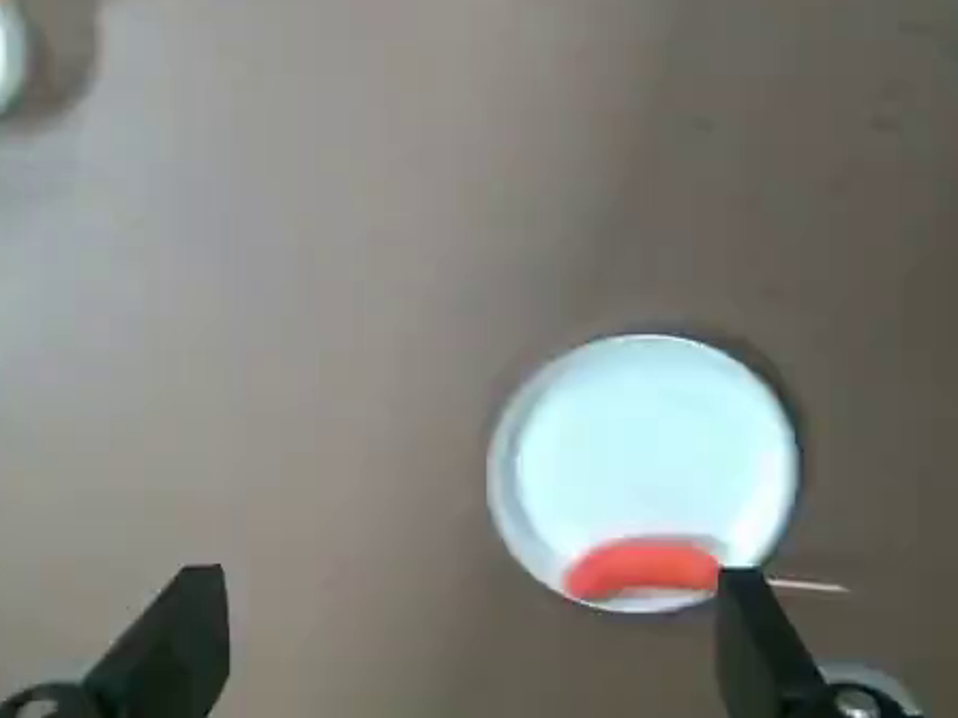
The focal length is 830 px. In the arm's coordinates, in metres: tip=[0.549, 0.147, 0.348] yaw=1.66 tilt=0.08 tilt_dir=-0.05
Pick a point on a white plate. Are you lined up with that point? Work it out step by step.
White plate: pixel (641, 436)
Going straight down, the gripper lands at: (517, 262)
Error right in the image ≈ 0.075 m
Error up in the image ≈ -0.110 m
Image right, in the arm's axes = (cos(yaw), sin(yaw)) = (cos(1.66), sin(1.66)) = (-0.089, 0.996)
Image up, in the arm's axes = (-sin(yaw), cos(yaw)) = (-0.996, -0.089)
Move = error right · image right + error up · image up = 0.075 · (-0.089, 0.996) + (-0.110) · (-0.996, -0.089) = (0.103, 0.084) m
Target = tip + move = (0.549, 0.147) + (0.103, 0.084) = (0.652, 0.231) m
Length of the move = √(0.103² + 0.084²) = 0.133 m
Lined up (within 0.02 m)? 0.133 ≥ 0.02, so no
